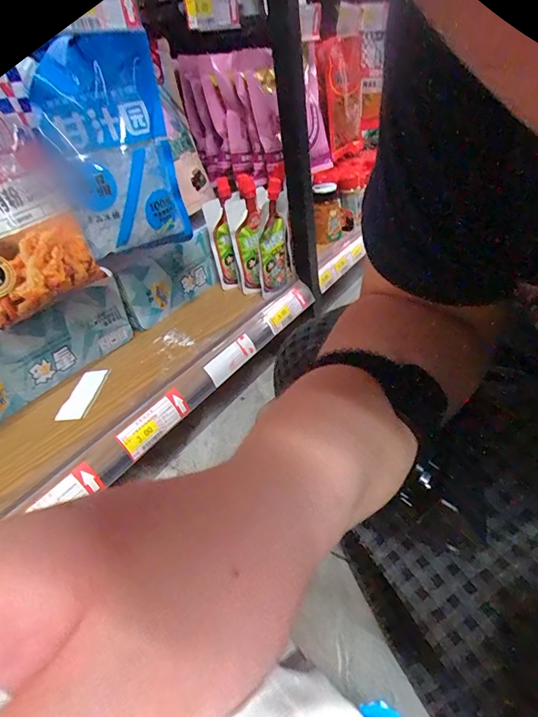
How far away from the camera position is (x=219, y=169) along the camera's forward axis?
701mm

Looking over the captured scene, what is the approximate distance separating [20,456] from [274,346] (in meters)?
0.425

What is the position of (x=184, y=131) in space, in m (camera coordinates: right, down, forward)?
(-0.137, -0.368, 0.647)

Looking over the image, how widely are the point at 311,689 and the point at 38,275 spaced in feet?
1.384

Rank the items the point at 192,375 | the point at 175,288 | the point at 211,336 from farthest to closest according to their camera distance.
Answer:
the point at 175,288, the point at 211,336, the point at 192,375

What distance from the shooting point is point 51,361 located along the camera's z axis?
52.3 cm

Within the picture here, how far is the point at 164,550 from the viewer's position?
87mm

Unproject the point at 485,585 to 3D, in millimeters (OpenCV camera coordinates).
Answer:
(129, 135, 238)

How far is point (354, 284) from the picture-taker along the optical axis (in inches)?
35.55

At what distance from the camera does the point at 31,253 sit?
390mm

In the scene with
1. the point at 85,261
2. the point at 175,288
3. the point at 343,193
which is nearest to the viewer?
the point at 85,261

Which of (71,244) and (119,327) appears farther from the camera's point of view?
(119,327)

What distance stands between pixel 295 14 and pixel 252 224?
0.859ft

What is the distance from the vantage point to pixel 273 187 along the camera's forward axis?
1.937 feet

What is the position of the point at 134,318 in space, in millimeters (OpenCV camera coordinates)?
(-207, -61, 614)

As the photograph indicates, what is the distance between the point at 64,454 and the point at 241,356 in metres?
0.261

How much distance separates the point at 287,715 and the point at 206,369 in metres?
0.469

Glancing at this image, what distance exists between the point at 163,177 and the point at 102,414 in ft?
0.980

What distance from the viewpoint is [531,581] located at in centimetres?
22.7

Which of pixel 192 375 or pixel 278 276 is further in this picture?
pixel 278 276

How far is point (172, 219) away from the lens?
52.0cm

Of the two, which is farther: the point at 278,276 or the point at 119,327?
the point at 278,276

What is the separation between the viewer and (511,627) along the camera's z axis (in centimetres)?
22.3
